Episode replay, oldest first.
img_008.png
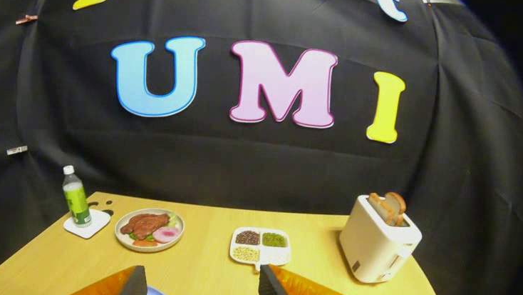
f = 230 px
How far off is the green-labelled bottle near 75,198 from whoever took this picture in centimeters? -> 48.5 centimetres
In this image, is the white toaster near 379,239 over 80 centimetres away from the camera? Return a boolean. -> false
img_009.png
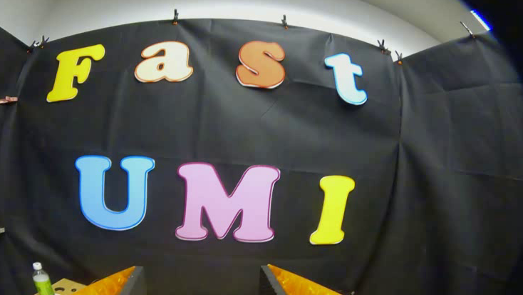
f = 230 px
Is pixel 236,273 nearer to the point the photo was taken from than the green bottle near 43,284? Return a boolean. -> false
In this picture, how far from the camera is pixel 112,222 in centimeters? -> 68.4 centimetres
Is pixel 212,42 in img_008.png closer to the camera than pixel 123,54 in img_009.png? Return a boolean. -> true
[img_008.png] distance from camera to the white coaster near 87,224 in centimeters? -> 51.9 centimetres
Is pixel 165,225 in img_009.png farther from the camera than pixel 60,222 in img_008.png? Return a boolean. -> true
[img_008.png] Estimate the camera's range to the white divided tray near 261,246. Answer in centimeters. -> 54.9 centimetres
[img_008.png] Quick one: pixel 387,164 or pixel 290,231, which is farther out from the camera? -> pixel 387,164
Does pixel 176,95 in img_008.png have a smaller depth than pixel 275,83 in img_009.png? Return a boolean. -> true
